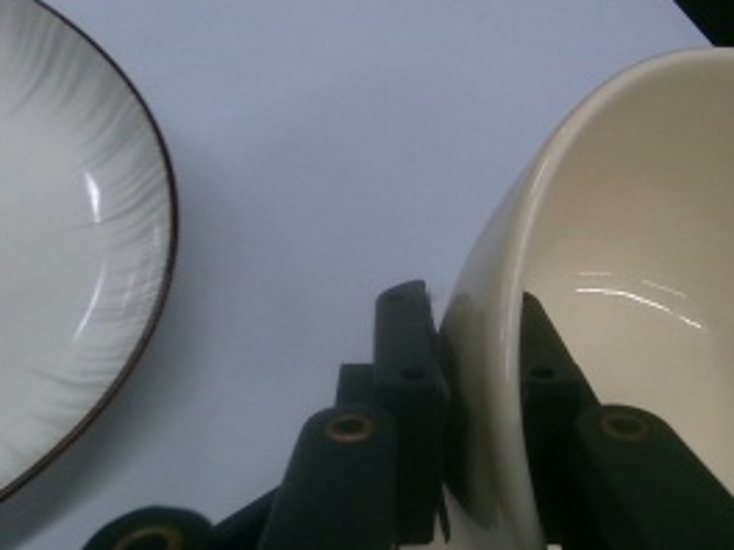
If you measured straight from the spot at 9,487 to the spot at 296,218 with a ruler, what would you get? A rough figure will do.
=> 13 cm
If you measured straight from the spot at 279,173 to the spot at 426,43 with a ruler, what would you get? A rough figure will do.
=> 11 cm
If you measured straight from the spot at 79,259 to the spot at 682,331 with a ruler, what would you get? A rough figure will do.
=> 16 cm
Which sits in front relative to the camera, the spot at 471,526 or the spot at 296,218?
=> the spot at 471,526
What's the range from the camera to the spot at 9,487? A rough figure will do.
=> 13 cm
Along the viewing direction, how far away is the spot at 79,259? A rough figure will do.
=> 18 cm
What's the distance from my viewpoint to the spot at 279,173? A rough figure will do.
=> 23 cm
